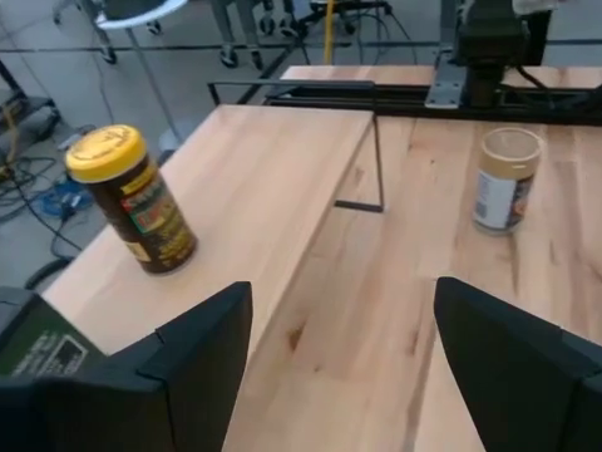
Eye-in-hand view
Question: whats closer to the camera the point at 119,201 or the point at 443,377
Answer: The point at 119,201

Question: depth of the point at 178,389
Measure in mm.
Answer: 62 mm

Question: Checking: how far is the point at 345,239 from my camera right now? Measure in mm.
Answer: 511 mm

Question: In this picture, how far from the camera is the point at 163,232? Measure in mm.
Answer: 298 mm

